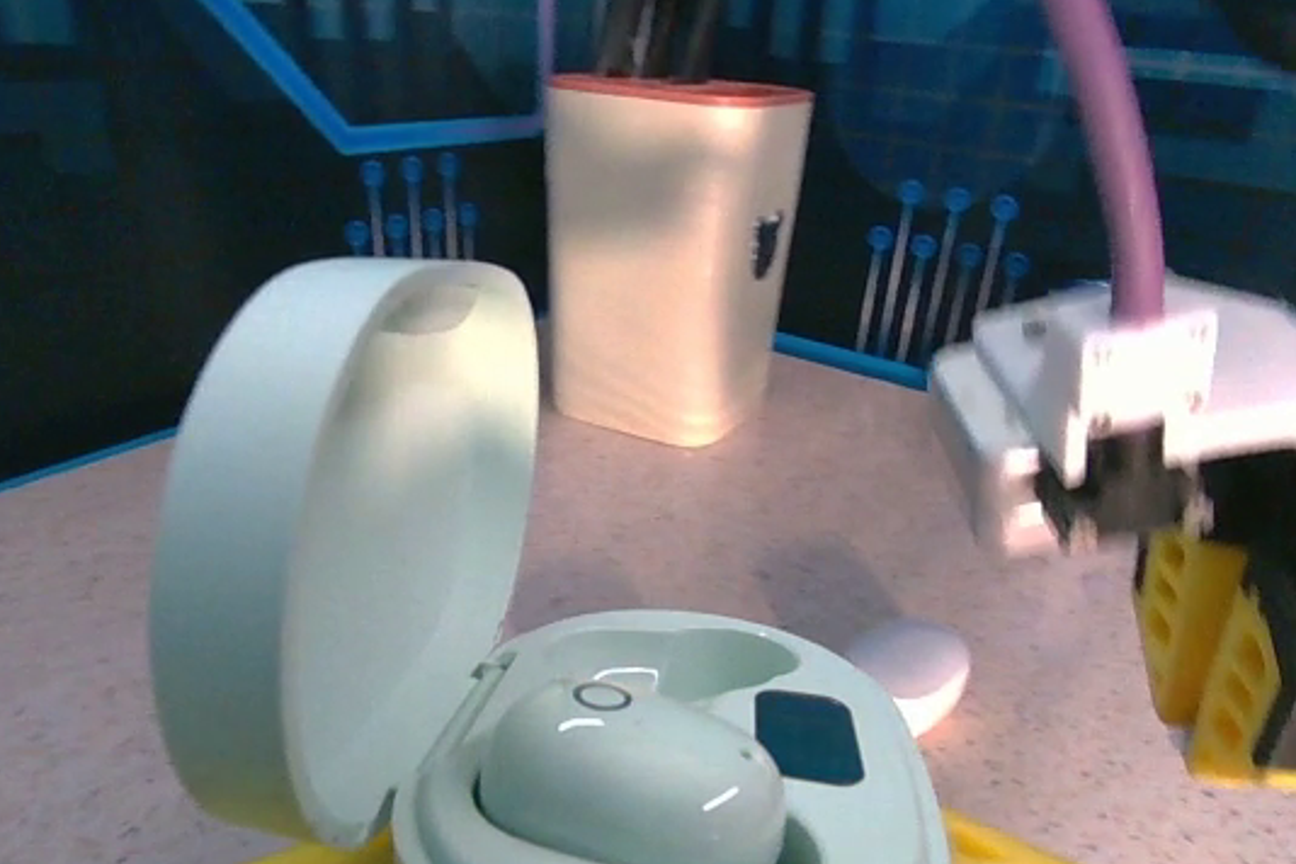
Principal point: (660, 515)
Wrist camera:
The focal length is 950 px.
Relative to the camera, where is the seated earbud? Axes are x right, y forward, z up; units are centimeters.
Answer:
(-0.1, 5.9, -1.7)
